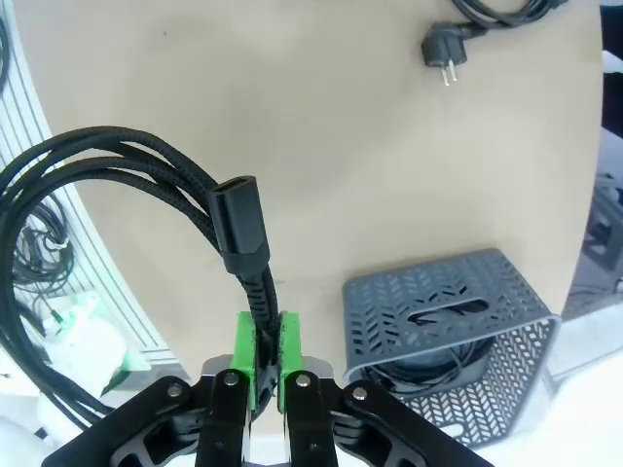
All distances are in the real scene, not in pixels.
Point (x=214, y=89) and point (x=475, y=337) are 314 mm apart.
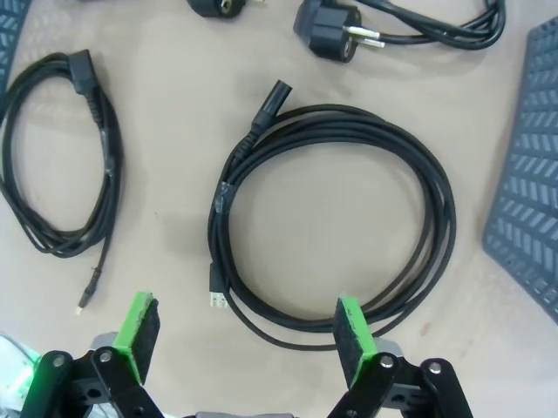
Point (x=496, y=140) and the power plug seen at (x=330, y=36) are 143 mm apart.
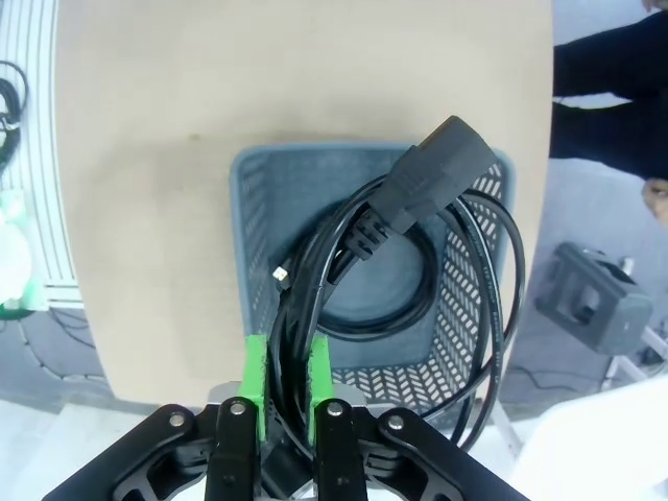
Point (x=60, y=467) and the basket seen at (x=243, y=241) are 1856 mm apart.
